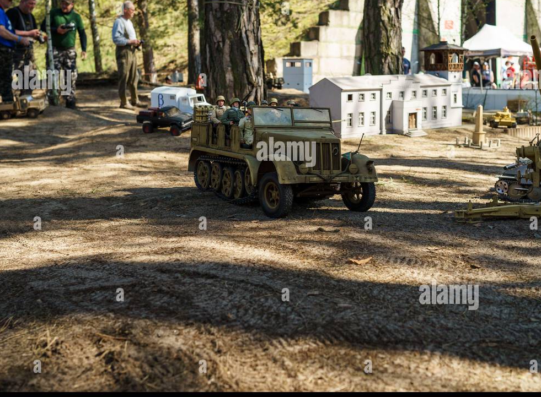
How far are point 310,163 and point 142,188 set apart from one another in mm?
3333

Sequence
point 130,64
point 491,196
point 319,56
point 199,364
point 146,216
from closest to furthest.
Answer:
point 199,364
point 146,216
point 491,196
point 130,64
point 319,56

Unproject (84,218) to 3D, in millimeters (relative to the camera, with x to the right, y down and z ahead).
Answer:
(-2533, 268, 9479)

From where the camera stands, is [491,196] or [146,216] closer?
[146,216]

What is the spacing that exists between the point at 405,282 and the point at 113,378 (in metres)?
2.98

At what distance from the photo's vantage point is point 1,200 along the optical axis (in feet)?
34.7

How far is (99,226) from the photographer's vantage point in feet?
29.4

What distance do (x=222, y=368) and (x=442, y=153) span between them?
40.1ft

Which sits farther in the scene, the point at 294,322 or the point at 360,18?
the point at 360,18

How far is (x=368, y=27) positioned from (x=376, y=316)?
632 inches

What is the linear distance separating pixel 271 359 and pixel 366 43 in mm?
16819

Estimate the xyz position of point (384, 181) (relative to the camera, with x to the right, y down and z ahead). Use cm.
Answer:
(201, -30, 1216)

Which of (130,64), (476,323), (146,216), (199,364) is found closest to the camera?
(199,364)

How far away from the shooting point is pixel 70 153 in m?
14.4

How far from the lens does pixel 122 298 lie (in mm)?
5929

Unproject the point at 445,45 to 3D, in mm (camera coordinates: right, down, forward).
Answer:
(5311, -4640, 20786)

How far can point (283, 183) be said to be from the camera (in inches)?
355

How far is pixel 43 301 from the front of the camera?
5.92 m

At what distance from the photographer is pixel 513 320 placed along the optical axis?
5.66 m

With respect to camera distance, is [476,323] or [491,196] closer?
[476,323]

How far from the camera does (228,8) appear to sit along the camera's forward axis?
47.0ft

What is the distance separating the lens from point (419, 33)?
114 feet

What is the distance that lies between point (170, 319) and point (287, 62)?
2080 centimetres
